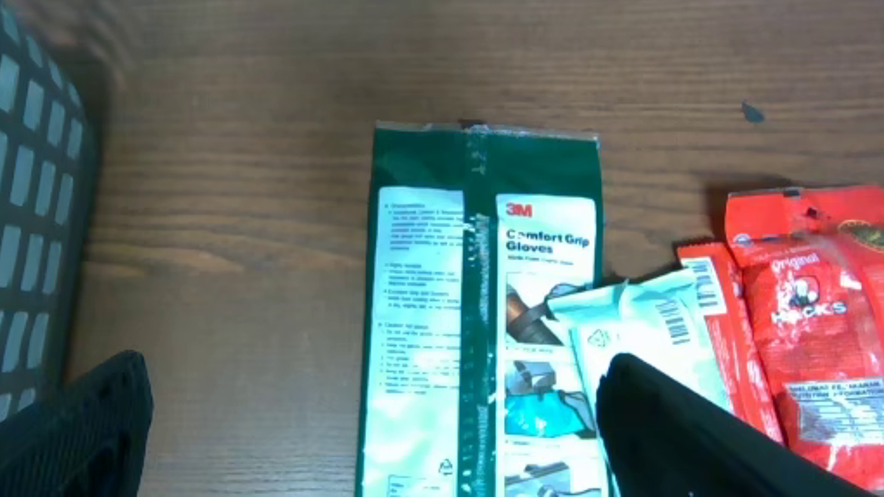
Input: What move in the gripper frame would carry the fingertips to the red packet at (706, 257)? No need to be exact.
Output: The hand-frame displacement from the fingertips to the red packet at (706, 257) is 19 centimeters to the right, 11 centimeters down and 20 centimeters forward.
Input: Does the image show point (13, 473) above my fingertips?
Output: Nope.
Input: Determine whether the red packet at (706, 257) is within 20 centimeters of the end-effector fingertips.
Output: Nope
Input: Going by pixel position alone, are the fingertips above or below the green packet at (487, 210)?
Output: In the photo, the fingertips are below the green packet at (487, 210).
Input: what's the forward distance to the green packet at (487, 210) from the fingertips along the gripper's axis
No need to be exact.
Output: The green packet at (487, 210) is 22 centimeters ahead.
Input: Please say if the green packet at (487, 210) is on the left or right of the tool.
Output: I'd say right.
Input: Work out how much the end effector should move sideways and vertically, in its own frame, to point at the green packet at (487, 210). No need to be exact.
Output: The gripper should go 7 centimeters to the right and 9 centimeters down.
